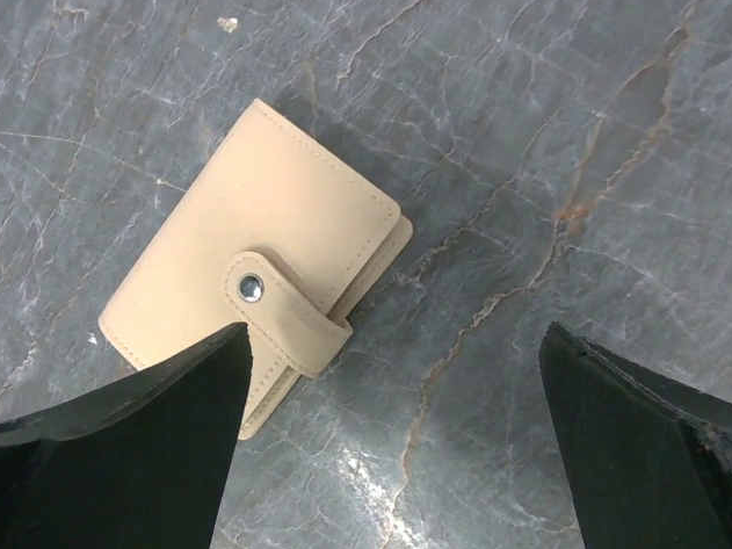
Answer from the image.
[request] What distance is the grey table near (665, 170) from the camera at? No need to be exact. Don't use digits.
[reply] One hundred fifty-five millimetres
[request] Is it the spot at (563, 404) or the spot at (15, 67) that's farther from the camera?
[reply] The spot at (15, 67)
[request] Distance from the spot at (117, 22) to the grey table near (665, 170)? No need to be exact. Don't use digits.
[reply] Two hundred thirty-two millimetres
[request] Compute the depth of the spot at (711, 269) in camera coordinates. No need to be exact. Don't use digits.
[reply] One hundred forty-nine millimetres
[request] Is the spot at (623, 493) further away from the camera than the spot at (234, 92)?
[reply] No
